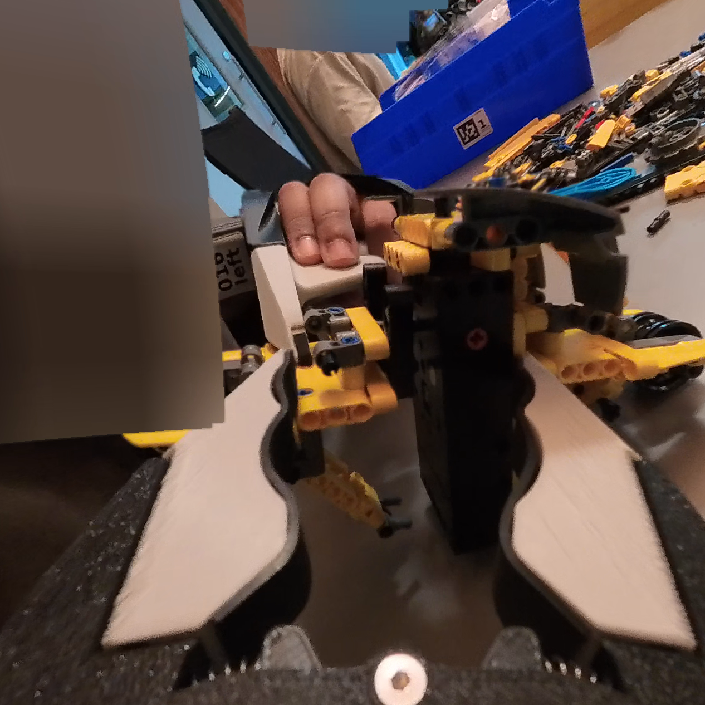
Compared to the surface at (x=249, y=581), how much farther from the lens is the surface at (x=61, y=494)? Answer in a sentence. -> Behind the surface at (x=249, y=581), at a greater camera distance, sits the surface at (x=61, y=494), by 20 cm.
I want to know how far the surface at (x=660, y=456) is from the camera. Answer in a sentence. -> The surface at (x=660, y=456) lies at roughly 16 cm from the camera.
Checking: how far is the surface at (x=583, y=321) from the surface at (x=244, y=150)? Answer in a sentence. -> The distance of the surface at (x=583, y=321) from the surface at (x=244, y=150) is about 139 cm.
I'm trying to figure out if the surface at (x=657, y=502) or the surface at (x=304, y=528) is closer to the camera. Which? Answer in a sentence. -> Looking at the surface at (x=657, y=502) and the surface at (x=304, y=528), the camera sits closer to the surface at (x=657, y=502).
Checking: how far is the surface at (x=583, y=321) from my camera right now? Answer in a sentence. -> From where the picture was taken, the surface at (x=583, y=321) is about 13 cm away.
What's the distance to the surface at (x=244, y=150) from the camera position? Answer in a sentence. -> In camera coordinates, the surface at (x=244, y=150) has a depth of 136 cm.
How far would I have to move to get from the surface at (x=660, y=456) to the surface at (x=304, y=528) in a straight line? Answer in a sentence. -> distance from the surface at (x=660, y=456) to the surface at (x=304, y=528) is roughly 19 cm
